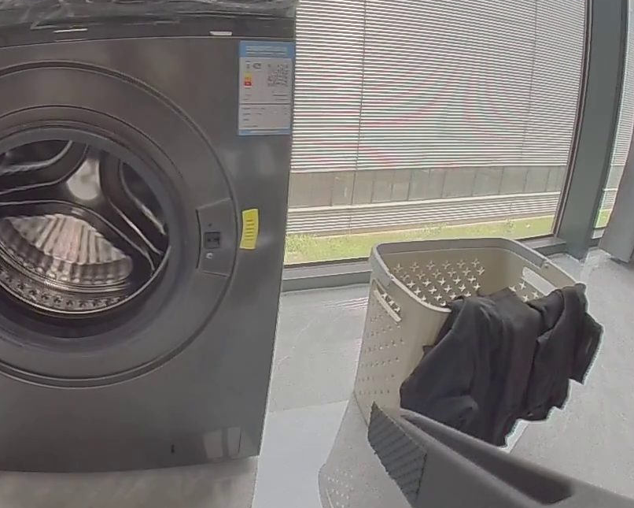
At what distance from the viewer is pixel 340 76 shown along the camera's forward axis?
3.845ft

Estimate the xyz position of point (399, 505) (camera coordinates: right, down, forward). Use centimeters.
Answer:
(17.1, 44.3, 70.7)

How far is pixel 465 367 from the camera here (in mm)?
621

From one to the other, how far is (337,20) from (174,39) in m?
0.86

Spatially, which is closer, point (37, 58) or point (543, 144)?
point (37, 58)

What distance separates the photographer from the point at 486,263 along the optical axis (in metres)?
0.96

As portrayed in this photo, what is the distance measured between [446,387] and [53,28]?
0.70 metres

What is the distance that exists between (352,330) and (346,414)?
0.32 m

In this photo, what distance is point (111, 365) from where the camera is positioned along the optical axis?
529 millimetres

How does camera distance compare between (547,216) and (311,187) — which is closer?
(311,187)

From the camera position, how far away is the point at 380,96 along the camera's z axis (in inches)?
49.32

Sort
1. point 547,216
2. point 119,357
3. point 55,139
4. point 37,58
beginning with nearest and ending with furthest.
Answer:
1. point 37,58
2. point 55,139
3. point 119,357
4. point 547,216

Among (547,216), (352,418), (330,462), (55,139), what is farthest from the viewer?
(547,216)

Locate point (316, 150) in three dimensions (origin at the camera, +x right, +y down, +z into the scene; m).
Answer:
(0.007, -0.309, 1.243)

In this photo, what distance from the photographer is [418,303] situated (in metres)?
0.67

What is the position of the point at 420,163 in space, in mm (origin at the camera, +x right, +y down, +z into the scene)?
(360, -298, 1422)

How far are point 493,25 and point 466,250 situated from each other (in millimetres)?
915

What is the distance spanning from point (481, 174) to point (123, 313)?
1425 millimetres

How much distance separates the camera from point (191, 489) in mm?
657

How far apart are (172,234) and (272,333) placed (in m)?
0.22

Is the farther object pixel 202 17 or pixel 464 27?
pixel 464 27

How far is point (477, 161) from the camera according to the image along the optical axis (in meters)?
1.53

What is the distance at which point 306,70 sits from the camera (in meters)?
1.12
